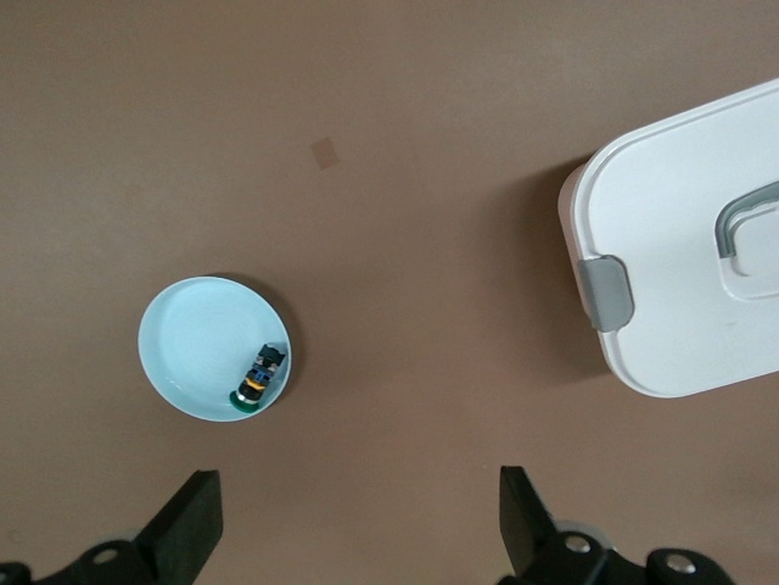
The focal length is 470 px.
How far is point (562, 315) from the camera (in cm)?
55.9
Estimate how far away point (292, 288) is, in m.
0.560
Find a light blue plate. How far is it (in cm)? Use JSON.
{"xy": [207, 326], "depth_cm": 57.0}
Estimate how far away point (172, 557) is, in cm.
11.8
